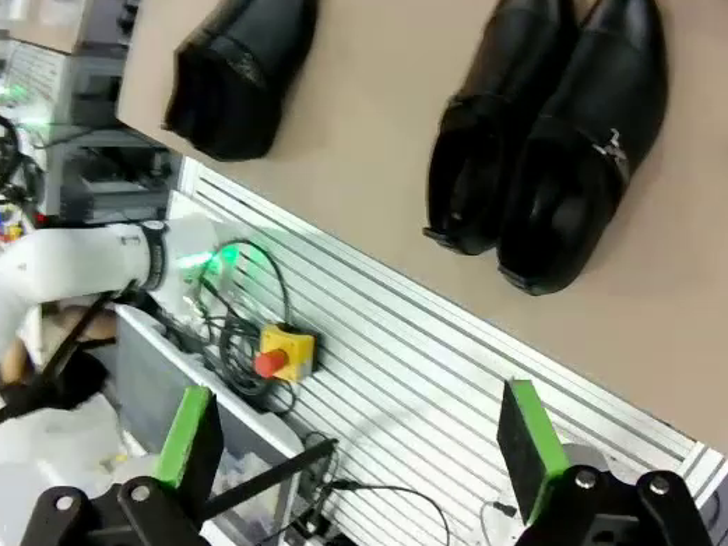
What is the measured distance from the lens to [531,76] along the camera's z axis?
0.35 m

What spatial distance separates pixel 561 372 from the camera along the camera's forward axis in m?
0.56

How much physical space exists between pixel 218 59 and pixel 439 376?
49.0 cm

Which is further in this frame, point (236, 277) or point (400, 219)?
point (236, 277)

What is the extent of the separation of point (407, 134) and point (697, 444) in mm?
475

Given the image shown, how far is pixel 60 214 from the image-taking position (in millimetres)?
1778

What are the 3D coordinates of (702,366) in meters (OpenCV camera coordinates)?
(0.280, 0.078, 0.349)

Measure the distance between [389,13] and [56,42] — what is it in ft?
5.09

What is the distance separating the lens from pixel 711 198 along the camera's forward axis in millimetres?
332

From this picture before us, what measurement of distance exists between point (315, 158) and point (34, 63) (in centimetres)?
176.6

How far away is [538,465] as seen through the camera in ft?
0.35

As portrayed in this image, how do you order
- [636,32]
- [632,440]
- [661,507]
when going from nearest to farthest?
[661,507] < [636,32] < [632,440]

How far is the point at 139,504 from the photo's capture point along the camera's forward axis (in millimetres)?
83

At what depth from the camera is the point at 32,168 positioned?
1614 millimetres

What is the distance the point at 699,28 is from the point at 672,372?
28.5 centimetres

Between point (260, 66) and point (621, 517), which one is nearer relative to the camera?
point (621, 517)

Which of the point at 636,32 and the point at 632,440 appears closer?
the point at 636,32

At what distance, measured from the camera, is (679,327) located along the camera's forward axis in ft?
1.18

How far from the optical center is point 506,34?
369 millimetres

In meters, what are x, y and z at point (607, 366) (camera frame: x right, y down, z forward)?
(0.212, 0.082, 0.401)

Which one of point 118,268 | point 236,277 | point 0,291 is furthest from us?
point 236,277

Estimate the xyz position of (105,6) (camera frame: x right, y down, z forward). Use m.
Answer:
(-1.065, -1.109, 1.702)

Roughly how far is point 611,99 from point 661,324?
0.19 m
